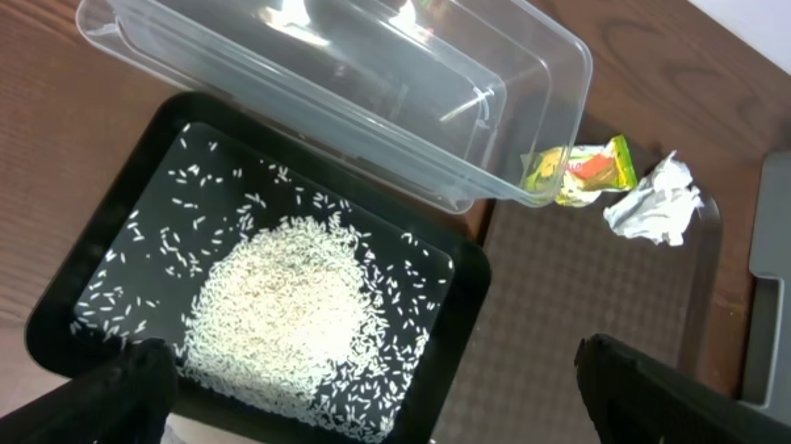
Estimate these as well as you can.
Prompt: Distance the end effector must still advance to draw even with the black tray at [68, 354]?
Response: Approx. 12.6 centimetres.

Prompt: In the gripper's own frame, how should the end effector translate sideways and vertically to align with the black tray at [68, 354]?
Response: Left by 19.1 centimetres; down by 12.7 centimetres.

